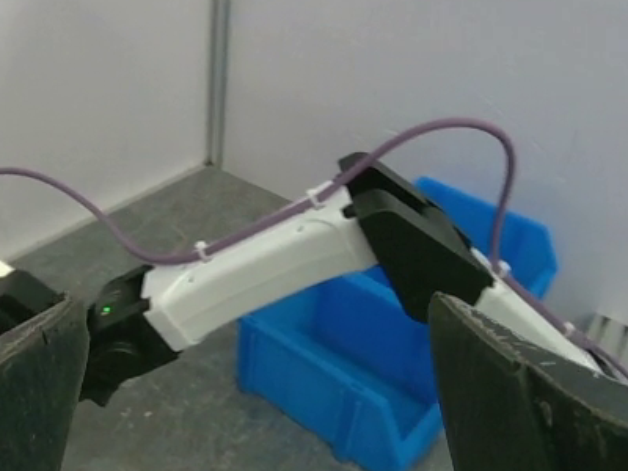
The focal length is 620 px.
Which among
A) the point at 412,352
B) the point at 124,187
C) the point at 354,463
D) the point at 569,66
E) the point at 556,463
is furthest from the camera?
the point at 124,187

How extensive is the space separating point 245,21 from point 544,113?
520 millimetres

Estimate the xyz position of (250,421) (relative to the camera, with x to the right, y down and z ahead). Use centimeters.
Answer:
(-7.1, 20.7, 68.3)

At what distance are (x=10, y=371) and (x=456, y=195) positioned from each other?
0.907 m

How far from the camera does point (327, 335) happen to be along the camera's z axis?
80.0 centimetres

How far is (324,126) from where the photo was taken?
3.480ft

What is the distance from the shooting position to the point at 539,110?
0.862 m

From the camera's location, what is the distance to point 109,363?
45.7 cm

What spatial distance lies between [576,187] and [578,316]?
0.204 m

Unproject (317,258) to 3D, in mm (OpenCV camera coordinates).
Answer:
(2, 16, 445)

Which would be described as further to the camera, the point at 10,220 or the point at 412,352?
the point at 10,220

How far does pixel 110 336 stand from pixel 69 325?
1.124 feet

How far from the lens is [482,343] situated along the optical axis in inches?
4.53

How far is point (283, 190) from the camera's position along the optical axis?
1.163 metres

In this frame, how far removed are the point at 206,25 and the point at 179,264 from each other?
0.714 m

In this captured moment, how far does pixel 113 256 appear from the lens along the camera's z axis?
0.897 m

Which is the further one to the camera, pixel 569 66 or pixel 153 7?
pixel 153 7

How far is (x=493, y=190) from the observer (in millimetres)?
944

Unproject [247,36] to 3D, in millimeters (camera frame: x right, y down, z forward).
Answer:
(-118, -350, 1073)

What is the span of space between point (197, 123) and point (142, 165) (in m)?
0.148

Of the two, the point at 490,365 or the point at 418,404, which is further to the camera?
the point at 418,404

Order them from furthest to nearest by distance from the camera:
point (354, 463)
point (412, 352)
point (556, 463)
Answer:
point (412, 352) > point (354, 463) > point (556, 463)

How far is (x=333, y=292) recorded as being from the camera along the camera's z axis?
2.511 ft
